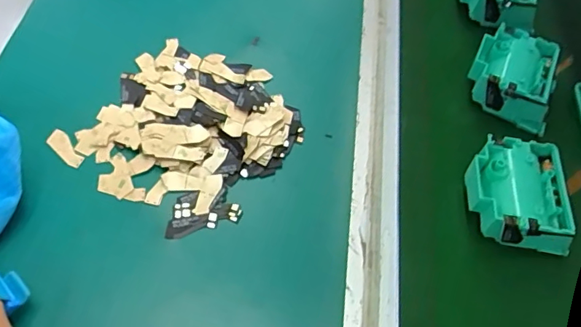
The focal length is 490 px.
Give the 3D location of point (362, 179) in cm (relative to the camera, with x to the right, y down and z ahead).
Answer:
(5.6, 1.3, 37.9)

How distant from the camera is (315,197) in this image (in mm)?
369

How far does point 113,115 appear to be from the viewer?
37.9cm

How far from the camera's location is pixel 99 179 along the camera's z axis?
35.3cm

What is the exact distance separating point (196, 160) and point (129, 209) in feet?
0.192

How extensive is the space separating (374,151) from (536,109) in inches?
5.66

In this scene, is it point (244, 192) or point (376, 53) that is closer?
point (244, 192)

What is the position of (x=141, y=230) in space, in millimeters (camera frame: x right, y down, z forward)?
(-103, 47, 339)

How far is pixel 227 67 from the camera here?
1.368 feet

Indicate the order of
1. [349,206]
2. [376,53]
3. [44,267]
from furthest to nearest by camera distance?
[376,53] > [349,206] > [44,267]

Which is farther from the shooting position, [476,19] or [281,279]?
[476,19]

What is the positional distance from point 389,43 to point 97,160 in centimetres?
28.0

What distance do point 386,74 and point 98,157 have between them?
25.4 centimetres

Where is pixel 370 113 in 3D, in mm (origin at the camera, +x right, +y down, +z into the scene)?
(67, -42, 413)

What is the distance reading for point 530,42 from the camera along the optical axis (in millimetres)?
436

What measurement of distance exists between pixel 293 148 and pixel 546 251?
0.205 metres

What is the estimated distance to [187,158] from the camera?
360 mm

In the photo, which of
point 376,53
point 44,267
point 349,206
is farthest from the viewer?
point 376,53

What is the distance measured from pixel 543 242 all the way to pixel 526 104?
11.9 centimetres

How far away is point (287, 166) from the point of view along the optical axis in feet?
1.248

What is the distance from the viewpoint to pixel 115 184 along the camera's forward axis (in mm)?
352

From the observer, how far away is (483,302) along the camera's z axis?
0.372m

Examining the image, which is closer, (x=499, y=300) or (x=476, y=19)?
(x=499, y=300)
